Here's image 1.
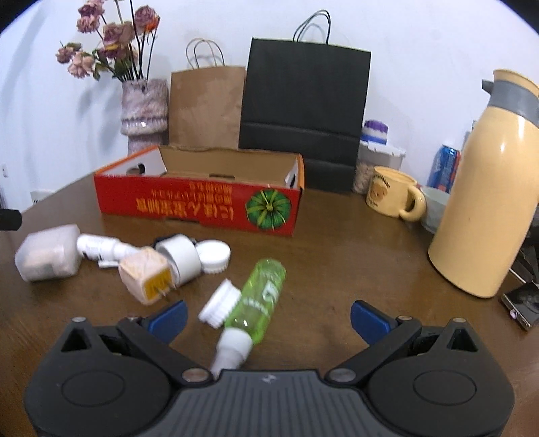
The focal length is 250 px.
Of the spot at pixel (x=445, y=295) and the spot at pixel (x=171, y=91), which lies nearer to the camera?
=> the spot at pixel (x=445, y=295)
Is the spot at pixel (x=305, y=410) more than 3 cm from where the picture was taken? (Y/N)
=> Y
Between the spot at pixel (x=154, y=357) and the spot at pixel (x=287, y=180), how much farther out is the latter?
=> about 45.8 cm
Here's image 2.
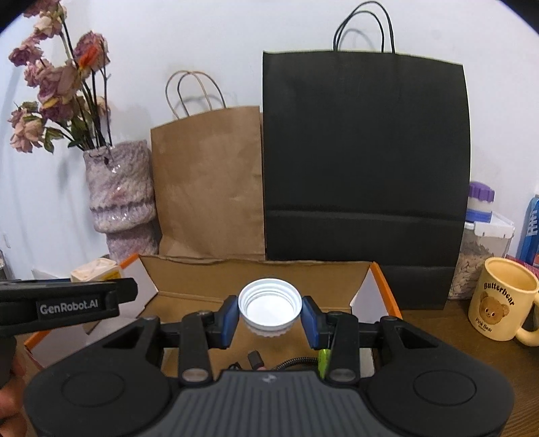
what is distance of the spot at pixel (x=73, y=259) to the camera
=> about 62.8 cm
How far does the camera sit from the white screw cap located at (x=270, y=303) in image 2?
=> about 14.1 cm
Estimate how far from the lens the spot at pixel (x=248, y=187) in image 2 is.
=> about 34.4 cm
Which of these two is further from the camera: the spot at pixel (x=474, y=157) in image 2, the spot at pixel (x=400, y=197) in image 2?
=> the spot at pixel (x=474, y=157) in image 2
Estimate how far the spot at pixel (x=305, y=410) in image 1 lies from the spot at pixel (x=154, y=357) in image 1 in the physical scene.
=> about 4.4 cm
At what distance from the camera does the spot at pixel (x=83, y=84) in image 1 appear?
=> about 55.9 cm
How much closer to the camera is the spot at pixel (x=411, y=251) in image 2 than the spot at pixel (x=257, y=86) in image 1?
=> 17.5 cm
